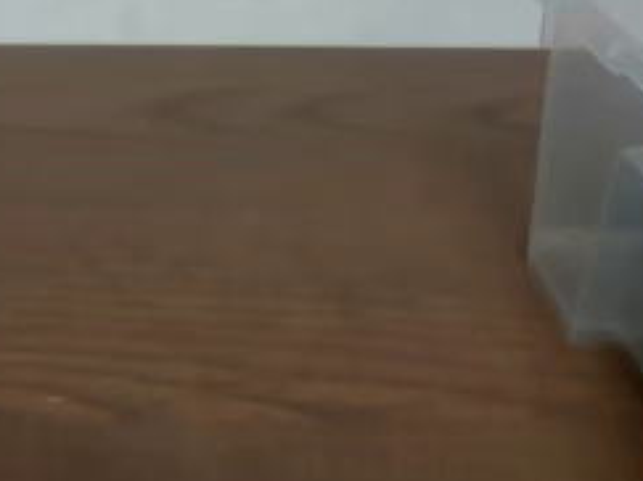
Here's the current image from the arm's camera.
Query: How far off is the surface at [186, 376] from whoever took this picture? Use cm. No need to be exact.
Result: Approx. 34 centimetres.
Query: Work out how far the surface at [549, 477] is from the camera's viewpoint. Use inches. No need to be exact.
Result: Approx. 13 inches.
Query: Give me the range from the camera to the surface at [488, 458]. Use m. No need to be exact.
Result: Approx. 0.33 metres.
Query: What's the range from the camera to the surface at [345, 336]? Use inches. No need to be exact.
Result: Approx. 15 inches.
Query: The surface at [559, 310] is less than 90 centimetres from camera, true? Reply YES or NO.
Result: YES.
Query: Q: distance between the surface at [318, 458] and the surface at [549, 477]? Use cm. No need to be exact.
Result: Approx. 8 centimetres.
